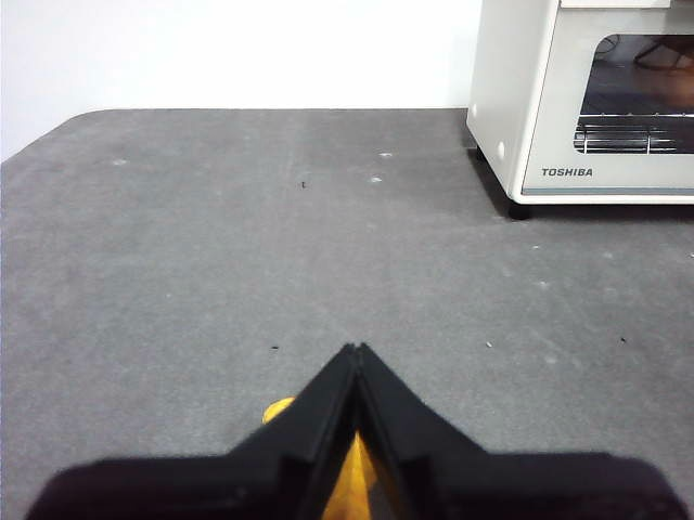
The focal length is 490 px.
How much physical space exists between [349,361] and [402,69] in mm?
669

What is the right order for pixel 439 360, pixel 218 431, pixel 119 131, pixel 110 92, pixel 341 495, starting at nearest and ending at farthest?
pixel 341 495, pixel 218 431, pixel 439 360, pixel 119 131, pixel 110 92

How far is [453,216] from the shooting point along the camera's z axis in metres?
0.45

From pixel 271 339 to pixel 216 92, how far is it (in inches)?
20.63

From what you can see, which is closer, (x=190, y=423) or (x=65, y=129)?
(x=190, y=423)

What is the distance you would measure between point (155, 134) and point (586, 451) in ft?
1.99

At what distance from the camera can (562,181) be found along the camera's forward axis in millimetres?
404

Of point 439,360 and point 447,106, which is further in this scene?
point 447,106

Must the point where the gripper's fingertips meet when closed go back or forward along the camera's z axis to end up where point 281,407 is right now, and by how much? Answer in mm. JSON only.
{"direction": "forward", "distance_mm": 104}

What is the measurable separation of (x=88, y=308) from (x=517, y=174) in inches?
13.40

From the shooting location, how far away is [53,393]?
0.910 ft

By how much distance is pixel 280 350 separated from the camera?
30.5 cm

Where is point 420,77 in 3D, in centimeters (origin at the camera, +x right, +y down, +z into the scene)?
(9.4, -26.7, 71.7)

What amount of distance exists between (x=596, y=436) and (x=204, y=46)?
2.196 feet

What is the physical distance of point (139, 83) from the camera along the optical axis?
2.331 feet

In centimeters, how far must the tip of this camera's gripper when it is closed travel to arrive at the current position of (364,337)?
19.3

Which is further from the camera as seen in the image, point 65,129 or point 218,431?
point 65,129

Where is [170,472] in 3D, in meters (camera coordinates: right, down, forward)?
(-0.021, 0.024, 0.055)

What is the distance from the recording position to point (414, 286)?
36.1 centimetres

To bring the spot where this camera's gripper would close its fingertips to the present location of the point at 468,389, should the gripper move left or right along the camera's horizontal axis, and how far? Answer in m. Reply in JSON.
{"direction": "right", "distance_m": 0.063}

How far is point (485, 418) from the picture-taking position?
262 millimetres

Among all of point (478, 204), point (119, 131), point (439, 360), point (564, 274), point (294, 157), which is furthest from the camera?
point (119, 131)

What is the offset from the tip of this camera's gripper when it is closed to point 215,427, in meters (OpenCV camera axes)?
(-0.074, 0.058, 0.135)

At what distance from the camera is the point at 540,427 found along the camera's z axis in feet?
0.84

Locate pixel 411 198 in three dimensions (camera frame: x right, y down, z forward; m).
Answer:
(0.055, -0.061, 0.485)

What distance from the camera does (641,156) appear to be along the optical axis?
0.39m

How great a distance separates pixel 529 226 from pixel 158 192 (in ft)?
1.18
